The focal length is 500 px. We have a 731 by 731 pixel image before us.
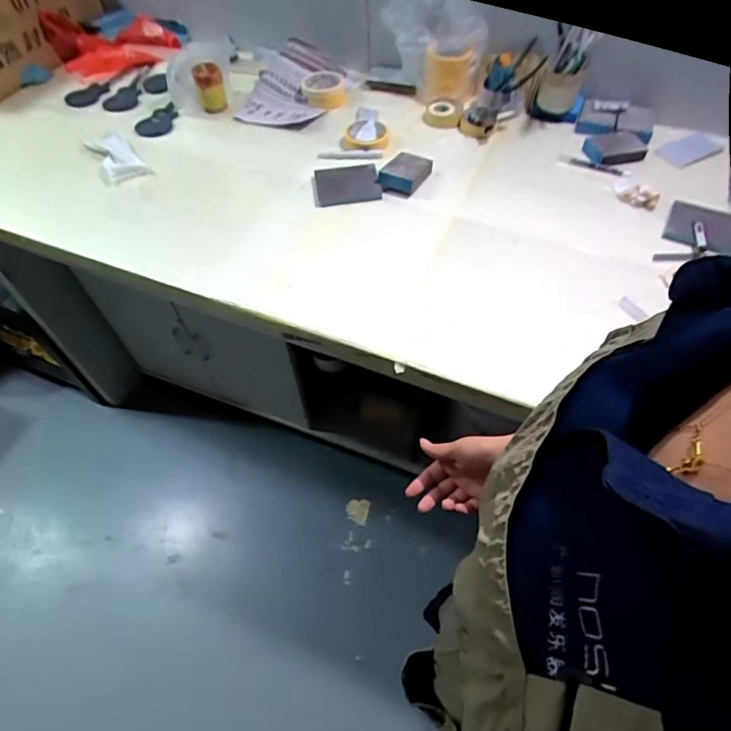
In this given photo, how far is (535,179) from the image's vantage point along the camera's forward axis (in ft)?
3.05

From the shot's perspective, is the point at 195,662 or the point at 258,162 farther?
the point at 195,662

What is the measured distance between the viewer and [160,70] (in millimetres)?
1084

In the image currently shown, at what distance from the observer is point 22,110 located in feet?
3.73

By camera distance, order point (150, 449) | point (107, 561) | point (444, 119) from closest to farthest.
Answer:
point (444, 119)
point (107, 561)
point (150, 449)

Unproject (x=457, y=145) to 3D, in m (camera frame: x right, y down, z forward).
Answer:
(0.175, -0.418, 0.955)

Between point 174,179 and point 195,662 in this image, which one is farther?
point 195,662

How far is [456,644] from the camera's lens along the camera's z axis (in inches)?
18.01

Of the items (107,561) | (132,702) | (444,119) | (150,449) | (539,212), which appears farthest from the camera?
(150,449)

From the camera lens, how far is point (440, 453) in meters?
0.59

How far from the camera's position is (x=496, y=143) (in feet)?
3.20

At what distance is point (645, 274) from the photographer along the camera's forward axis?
783 mm

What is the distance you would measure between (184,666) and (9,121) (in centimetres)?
127.7

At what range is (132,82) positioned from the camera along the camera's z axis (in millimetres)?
1100

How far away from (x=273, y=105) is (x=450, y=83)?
0.34m

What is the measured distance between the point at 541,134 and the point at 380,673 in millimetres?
1207

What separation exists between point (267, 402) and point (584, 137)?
38.84 inches

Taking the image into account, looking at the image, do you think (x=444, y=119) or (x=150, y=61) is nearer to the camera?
(x=444, y=119)

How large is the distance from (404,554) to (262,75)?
1.14 metres

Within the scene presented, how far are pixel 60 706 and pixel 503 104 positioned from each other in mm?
1551

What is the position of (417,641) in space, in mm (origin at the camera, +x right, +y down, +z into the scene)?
(123, 655, 1196)

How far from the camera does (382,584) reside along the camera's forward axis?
4.109 ft

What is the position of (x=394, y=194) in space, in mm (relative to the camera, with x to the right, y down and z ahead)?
(50, -298, 877)
